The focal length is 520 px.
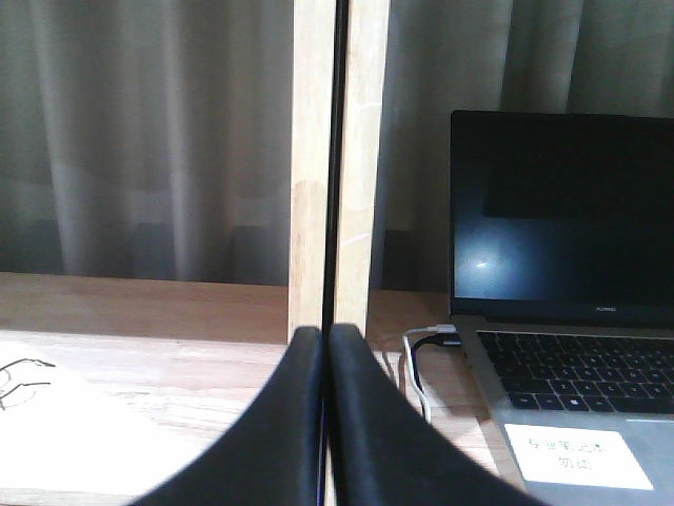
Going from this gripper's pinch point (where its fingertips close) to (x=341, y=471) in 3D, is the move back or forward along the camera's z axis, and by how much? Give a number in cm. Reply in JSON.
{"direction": "back", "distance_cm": 4.0}

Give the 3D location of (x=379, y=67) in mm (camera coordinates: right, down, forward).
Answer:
(26, -75, 240)

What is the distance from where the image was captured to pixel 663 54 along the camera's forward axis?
56.9cm

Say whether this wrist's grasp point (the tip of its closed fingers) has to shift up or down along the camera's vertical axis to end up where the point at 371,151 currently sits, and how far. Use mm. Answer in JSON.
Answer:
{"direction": "up", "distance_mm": 68}

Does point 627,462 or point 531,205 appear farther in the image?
point 531,205

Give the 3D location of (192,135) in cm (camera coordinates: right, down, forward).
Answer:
(-15.6, -11.3, 62.2)

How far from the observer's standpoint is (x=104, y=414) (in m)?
0.38

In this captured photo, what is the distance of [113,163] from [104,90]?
0.09 metres

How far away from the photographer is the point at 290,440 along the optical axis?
3.00 inches

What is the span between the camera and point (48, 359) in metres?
0.43

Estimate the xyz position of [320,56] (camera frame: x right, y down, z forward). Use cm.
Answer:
(-0.1, -8.1, 24.3)

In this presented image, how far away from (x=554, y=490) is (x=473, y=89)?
0.42m

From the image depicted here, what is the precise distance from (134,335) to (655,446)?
42.1 cm

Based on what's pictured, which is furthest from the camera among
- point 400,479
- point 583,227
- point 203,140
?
point 203,140

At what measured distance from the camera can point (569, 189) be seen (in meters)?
0.53

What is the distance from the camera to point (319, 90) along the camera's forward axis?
24.5 cm

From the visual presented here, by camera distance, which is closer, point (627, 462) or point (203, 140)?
point (627, 462)

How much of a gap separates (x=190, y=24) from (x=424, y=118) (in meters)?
0.29

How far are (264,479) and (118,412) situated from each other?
0.36m

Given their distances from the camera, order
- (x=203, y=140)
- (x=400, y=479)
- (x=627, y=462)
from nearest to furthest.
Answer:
(x=400, y=479) < (x=627, y=462) < (x=203, y=140)

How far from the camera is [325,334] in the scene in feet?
0.92

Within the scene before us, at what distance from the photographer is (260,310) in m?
0.53

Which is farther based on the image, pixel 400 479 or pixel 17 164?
pixel 17 164

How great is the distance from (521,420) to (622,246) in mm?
247

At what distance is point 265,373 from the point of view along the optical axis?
1.410ft

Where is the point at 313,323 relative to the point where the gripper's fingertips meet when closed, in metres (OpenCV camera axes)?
(-0.005, 0.021, 0.160)

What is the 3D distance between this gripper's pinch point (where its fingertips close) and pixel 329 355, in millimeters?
12
